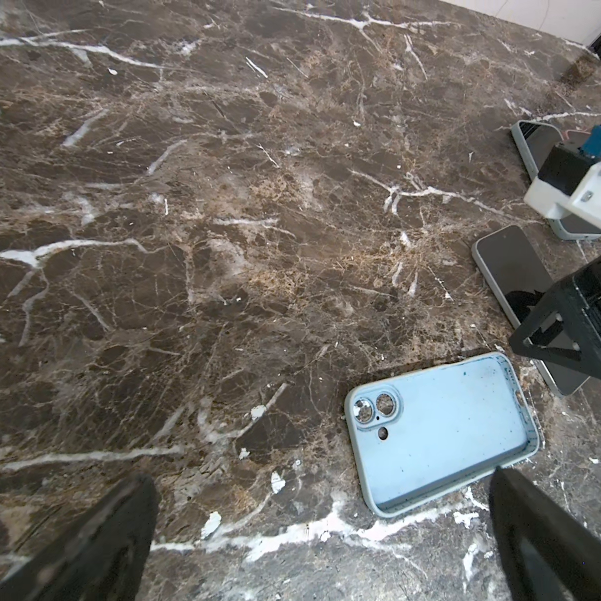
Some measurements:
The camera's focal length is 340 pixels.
- Relative to my fingertips, how far to the side is the light blue case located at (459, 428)?
- 10.2 cm right
- The phone located at (512, 268) sits on which side of the fingers, left or right?
- Right
- 22 cm forward along the gripper axis — would that still leave it short of the light blue case?
- No
- From the fingertips, how far forward (along the gripper axis) is the phone located at (512, 268)?
- Approx. 24.0 cm
